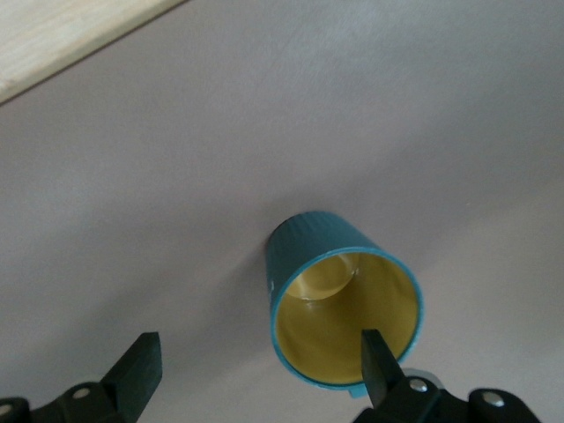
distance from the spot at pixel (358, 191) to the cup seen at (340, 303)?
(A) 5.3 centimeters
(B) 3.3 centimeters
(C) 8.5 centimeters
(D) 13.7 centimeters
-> C
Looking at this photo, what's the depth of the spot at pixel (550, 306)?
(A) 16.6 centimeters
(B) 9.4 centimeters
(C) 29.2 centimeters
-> C
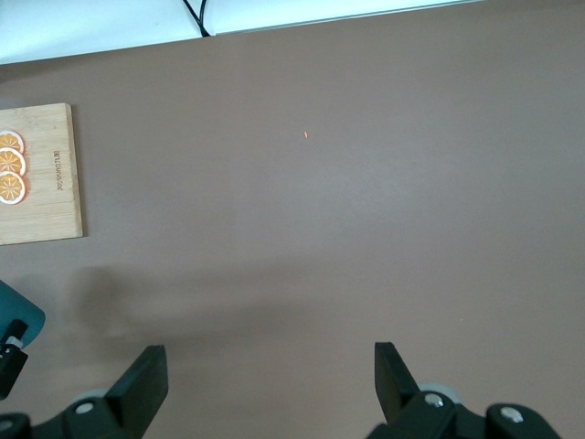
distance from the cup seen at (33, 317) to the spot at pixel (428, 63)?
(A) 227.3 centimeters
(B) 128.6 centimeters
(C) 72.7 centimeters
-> C
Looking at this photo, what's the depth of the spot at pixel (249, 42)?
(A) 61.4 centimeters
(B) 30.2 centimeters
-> A
